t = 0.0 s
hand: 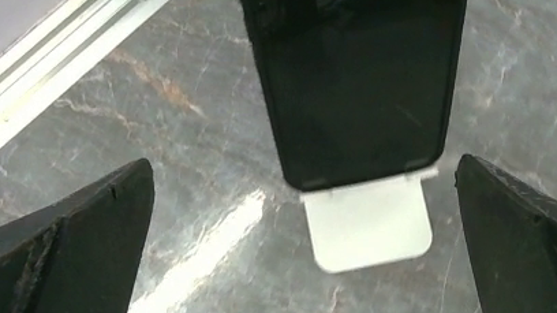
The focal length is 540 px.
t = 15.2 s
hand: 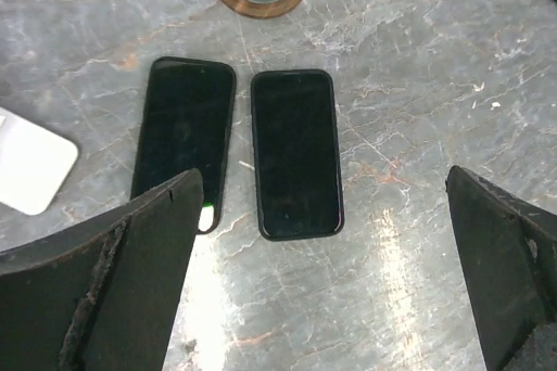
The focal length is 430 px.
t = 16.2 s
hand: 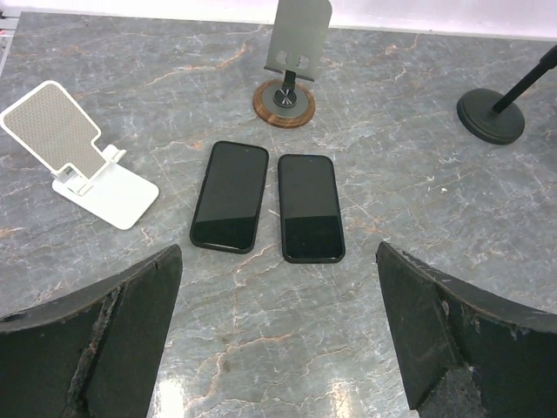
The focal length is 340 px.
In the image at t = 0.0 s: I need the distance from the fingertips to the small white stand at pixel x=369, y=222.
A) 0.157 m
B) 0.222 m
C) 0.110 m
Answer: A
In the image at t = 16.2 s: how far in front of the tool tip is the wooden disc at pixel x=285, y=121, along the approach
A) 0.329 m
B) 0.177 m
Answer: A
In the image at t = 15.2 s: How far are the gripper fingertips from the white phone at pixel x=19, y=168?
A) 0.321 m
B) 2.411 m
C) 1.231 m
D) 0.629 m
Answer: A
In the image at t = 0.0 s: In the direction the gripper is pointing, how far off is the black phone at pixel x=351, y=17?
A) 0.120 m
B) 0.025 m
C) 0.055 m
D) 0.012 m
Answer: C
